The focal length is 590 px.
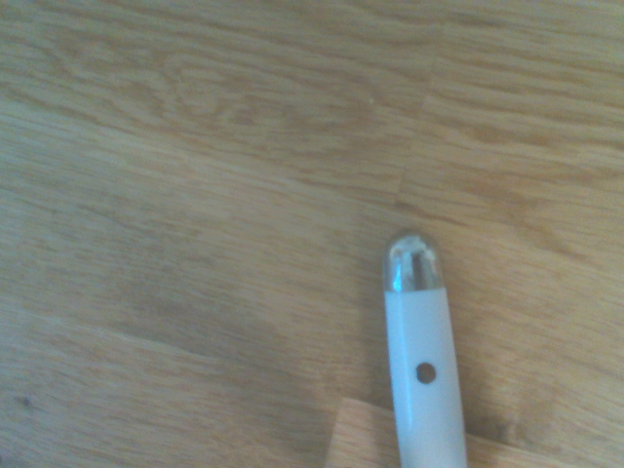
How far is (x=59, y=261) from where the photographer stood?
0.511 feet

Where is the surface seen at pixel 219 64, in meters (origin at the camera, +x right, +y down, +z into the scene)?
(-0.024, -0.042, 0.151)

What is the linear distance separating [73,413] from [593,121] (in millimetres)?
151

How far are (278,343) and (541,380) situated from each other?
66 mm

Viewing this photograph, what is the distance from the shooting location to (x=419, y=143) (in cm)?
14.8

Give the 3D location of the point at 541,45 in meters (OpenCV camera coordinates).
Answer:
(0.056, -0.045, 0.146)

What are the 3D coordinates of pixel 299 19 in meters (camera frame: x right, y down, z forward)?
(-0.003, -0.053, 0.150)

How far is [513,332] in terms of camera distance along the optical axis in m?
0.15

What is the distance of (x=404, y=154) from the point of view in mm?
149

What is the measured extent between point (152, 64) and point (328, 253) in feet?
0.22

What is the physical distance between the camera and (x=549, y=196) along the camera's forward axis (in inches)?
5.77

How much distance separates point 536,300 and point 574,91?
52 mm

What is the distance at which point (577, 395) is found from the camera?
0.485ft

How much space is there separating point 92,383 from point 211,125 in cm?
7.4

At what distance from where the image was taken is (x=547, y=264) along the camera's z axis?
5.80 inches

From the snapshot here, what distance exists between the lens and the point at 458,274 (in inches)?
5.86

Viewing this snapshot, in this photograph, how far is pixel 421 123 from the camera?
0.15 m

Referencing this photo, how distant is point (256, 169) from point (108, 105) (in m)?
0.04
